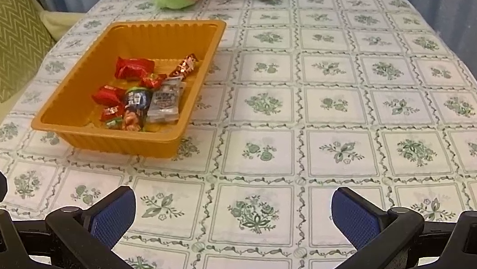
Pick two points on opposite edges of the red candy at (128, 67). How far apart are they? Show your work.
Actual span ~ 6.2 cm
Edge pixels: (115, 67), (154, 69)
Span in pixels = sqrt((154 - 115)**2 + (69 - 67)**2) = 39 px
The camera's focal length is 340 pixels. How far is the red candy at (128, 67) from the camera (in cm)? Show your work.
Distance = focal length * actual span / span in pixels = 340 * 6.2 / 39 = 54.1 cm
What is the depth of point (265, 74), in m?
0.513
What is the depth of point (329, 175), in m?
0.362
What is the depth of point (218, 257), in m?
0.301
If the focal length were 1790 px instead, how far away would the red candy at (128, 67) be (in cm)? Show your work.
Distance = focal length * actual span / span in pixels = 1790 * 6.2 / 39 = 284.6 cm
